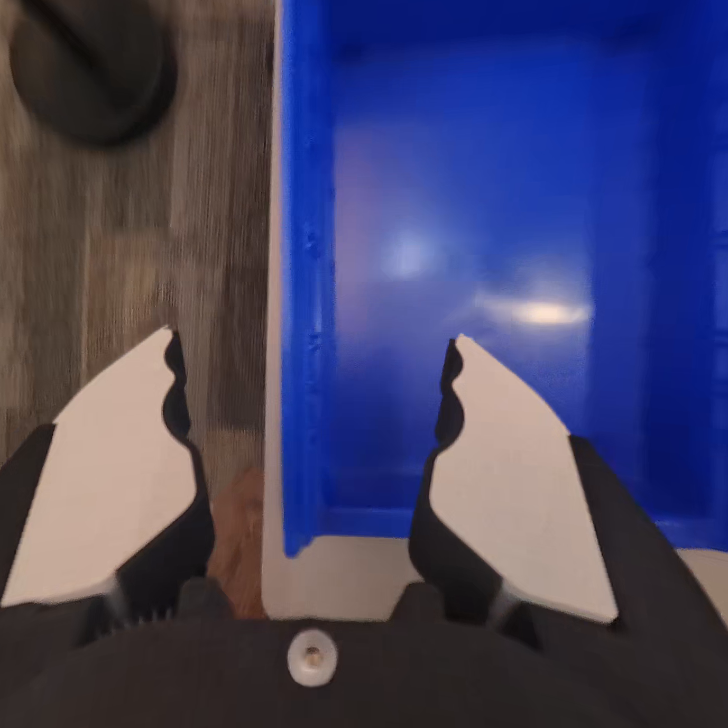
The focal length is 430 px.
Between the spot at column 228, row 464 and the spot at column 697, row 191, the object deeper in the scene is the spot at column 228, row 464.
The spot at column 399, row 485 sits 0.271m from the camera.
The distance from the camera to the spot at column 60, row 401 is 1.007m.
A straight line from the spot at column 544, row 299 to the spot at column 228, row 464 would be 0.914m long.
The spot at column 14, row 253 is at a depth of 0.988m.
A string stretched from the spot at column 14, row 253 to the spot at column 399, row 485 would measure 1.215m.
